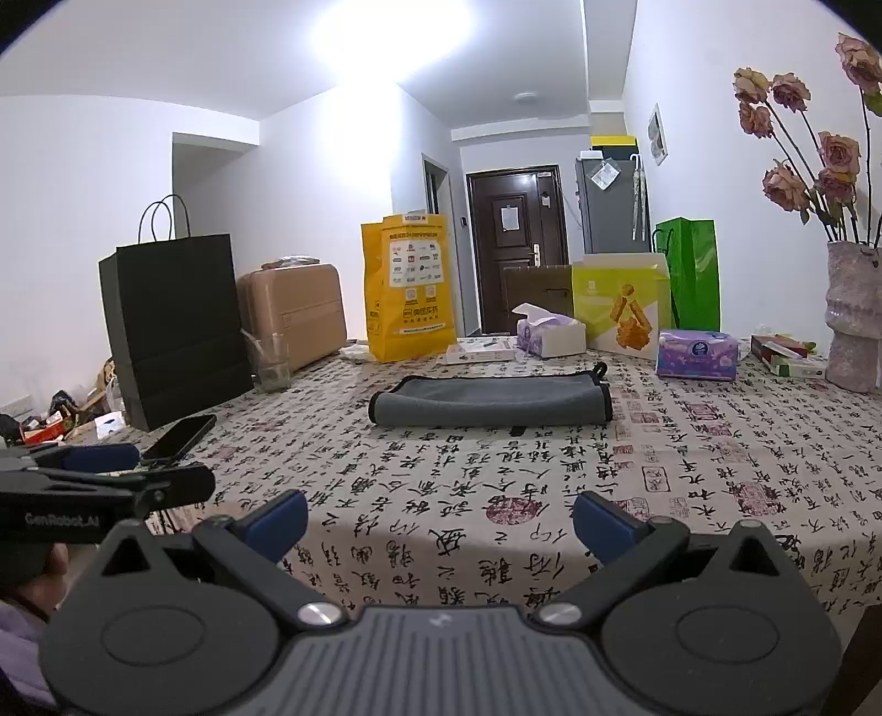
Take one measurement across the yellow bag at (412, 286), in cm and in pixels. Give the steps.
True size ≈ 19.3 cm
Edge pixels: (364, 290), (449, 283)
Size in the image = √((449 - 364)² + (290 - 283)²) = 85 px
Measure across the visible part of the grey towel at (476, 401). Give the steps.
True size ≈ 29.1 cm
Edge pixels: (369, 408), (609, 393)
Size in the image = √((609 - 369)² + (408 - 393)²) = 240 px
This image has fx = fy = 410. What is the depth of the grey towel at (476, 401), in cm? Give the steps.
Depth = focal length · true size / size in the image = 410 · 29.1 / 240 = 49.7 cm
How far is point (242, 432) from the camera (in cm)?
54.4
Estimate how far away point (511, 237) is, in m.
4.894
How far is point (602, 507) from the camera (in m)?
0.111
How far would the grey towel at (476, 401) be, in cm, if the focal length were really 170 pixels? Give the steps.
Depth = focal length · true size / size in the image = 170 · 29.1 / 240 = 20.6 cm
